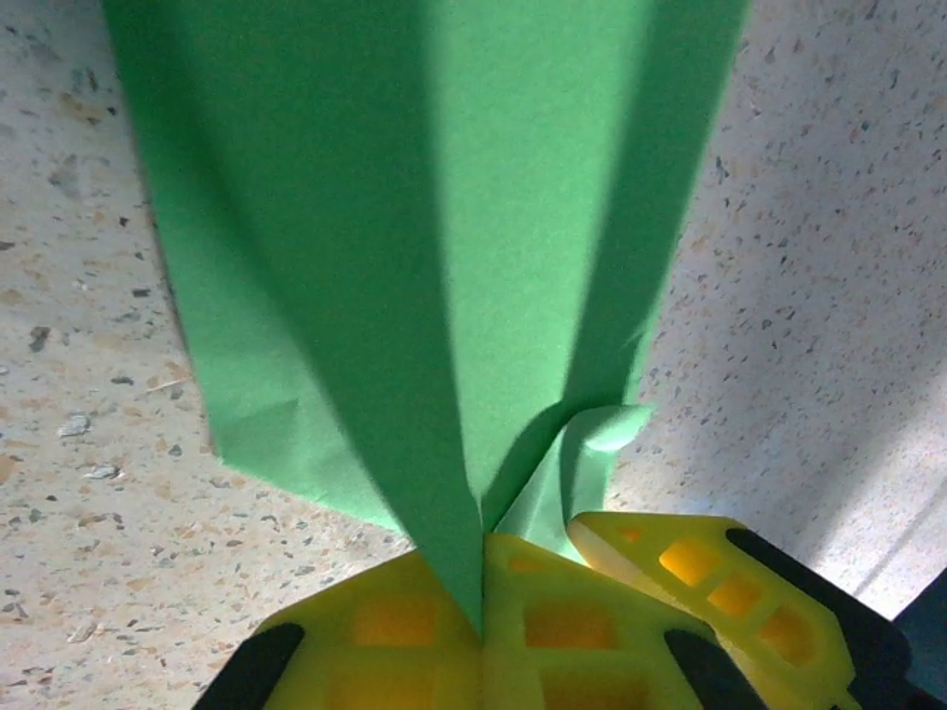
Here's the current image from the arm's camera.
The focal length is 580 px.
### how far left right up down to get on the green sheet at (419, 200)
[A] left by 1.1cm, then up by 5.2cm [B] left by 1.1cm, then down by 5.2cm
[A] left by 1.1cm, then up by 5.2cm

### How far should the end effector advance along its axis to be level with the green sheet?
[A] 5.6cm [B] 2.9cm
[B] 2.9cm

